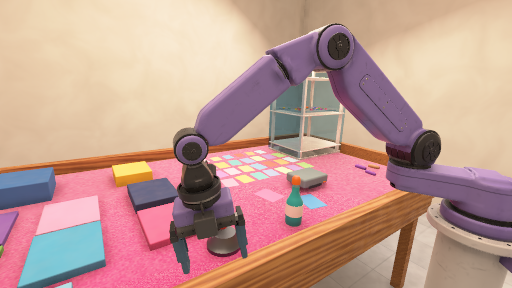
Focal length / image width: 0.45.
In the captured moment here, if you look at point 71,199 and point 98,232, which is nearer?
point 98,232

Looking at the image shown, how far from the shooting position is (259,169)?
1405mm

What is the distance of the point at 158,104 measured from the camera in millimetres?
2820

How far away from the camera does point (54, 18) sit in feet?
7.081

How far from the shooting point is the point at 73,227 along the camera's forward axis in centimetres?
75.9

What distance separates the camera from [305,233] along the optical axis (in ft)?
2.340

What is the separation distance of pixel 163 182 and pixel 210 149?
65.7 cm

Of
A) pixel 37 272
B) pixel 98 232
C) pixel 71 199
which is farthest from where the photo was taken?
pixel 71 199

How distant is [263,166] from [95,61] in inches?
83.90

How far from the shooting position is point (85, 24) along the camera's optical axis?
228.9 centimetres

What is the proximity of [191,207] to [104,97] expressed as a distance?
8.751 ft

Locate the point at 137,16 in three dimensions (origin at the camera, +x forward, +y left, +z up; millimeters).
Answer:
(2515, 1248, 1343)

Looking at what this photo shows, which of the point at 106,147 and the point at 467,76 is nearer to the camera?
the point at 467,76

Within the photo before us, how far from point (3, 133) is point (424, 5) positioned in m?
4.221

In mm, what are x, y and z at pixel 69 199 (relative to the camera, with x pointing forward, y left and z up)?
(984, 768, -229)

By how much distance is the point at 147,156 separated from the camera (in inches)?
58.35

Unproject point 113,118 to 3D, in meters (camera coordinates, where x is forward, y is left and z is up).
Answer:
(2.588, 1.544, 0.276)

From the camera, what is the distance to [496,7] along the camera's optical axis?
2047 mm

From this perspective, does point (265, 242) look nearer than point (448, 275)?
No

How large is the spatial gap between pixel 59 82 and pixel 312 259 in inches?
107.46

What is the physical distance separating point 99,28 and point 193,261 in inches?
103.35

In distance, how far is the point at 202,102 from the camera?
312.5cm

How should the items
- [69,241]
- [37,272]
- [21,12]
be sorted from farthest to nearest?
[21,12] → [69,241] → [37,272]
